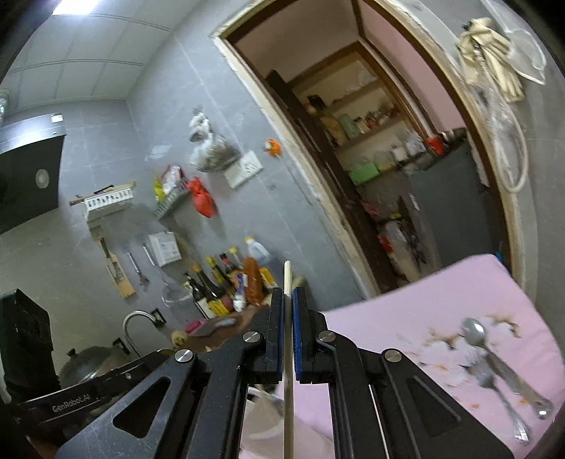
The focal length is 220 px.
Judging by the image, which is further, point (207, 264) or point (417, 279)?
point (417, 279)

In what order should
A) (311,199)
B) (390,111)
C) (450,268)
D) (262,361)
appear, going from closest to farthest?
(262,361), (450,268), (311,199), (390,111)

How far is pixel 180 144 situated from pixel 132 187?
32.1 cm

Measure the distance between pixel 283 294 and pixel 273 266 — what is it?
0.74m

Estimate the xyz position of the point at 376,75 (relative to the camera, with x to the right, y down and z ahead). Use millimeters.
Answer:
(833, -1466, 1410)

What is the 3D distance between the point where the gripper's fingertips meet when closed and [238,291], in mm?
795

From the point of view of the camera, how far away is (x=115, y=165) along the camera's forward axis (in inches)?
34.04

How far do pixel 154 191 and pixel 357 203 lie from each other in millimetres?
1357

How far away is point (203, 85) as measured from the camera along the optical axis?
773 mm

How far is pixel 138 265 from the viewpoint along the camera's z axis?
831 millimetres

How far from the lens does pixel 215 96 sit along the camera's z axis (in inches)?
30.36

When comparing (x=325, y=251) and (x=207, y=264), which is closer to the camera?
(x=325, y=251)

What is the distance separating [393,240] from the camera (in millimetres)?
1524

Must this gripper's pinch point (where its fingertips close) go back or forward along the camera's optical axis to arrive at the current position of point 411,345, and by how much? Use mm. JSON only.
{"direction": "forward", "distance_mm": 155}

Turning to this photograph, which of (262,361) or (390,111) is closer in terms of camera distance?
(262,361)

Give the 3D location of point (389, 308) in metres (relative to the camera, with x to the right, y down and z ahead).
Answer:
(0.219, 0.146, 0.397)

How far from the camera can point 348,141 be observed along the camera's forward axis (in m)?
1.77

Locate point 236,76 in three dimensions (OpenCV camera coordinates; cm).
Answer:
(-20.3, -68.6, 71.4)

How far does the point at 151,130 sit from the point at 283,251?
1032mm

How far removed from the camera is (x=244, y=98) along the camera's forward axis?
2.420ft

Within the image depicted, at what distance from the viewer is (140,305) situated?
30.03 inches

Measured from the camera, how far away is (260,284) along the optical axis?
0.86 m

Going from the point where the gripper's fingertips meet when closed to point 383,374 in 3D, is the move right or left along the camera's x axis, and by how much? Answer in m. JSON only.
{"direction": "right", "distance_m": 0.032}

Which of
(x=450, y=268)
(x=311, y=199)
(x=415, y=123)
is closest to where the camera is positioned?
(x=450, y=268)

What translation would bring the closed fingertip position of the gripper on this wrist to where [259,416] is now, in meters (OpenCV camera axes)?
(-0.031, 0.179, 0.067)

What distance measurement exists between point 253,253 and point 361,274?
17.24 inches

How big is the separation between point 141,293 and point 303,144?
3.054 feet
